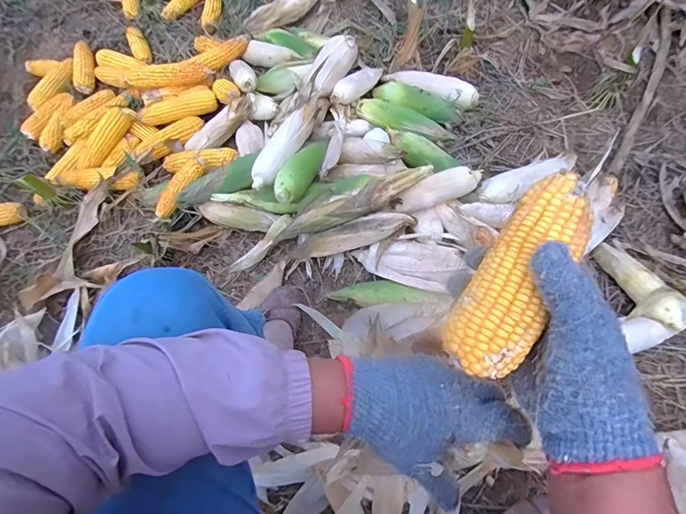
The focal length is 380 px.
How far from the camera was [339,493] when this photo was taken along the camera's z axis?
2.056 feet

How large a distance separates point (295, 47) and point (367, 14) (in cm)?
25.0

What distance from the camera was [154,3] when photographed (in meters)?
1.406

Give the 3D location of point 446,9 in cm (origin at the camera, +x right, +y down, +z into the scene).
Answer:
(32.3, -76.9, 119.6)

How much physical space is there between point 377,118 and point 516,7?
25.07 inches

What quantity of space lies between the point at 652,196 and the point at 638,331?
1.281ft

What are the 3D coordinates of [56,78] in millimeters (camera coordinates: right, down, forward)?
(-887, -552, 1193)

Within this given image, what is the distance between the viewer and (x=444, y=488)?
0.326 m

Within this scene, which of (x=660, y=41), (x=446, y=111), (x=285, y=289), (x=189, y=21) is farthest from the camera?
(x=189, y=21)

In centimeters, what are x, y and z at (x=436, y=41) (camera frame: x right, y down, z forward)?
(27.4, -63.4, 113.0)

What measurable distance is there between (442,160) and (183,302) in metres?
0.745

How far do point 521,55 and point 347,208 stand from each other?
79.7 centimetres

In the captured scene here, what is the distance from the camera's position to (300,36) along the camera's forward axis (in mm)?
1226

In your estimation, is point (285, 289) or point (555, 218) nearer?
point (555, 218)

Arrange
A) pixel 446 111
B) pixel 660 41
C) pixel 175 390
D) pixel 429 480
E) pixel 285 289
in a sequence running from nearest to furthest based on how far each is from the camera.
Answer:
pixel 175 390 → pixel 429 480 → pixel 285 289 → pixel 446 111 → pixel 660 41

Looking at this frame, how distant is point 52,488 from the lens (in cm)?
22.1

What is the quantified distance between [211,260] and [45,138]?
26.85 inches

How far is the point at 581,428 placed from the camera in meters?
0.237

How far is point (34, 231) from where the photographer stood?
100.1cm

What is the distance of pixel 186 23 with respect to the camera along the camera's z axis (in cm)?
136.6

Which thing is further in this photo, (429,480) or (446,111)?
(446,111)

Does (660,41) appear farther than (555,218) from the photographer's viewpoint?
Yes

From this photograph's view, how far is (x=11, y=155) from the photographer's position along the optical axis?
1126 millimetres
